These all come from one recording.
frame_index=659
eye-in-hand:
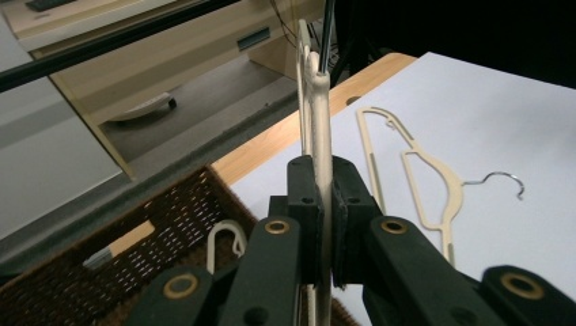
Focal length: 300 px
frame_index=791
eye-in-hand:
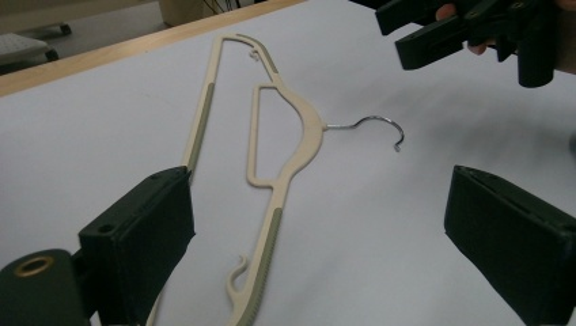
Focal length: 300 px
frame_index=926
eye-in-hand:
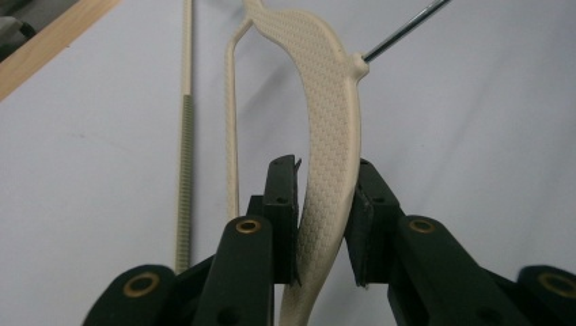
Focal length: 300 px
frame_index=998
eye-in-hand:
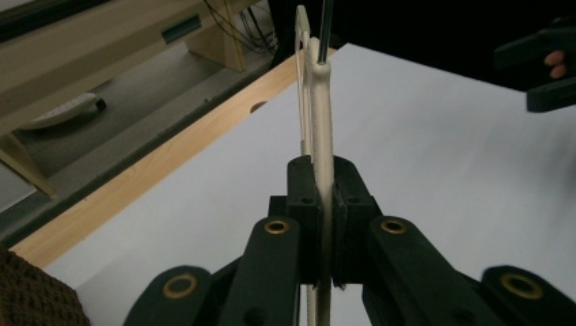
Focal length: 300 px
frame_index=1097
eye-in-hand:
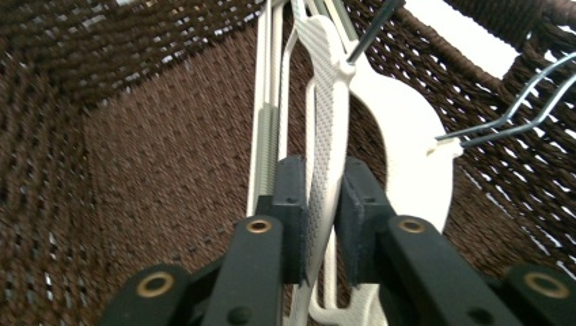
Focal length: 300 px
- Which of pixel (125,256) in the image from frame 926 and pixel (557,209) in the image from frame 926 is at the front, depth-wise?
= pixel (557,209) in the image from frame 926
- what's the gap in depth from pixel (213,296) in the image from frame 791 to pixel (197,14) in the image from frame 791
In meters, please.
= 1.43
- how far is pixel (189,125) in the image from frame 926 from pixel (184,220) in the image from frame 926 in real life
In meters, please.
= 0.06
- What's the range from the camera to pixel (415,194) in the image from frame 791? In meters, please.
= 0.24
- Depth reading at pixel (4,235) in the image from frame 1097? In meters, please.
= 0.15
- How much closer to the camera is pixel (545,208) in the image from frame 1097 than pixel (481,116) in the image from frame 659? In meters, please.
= 0.36
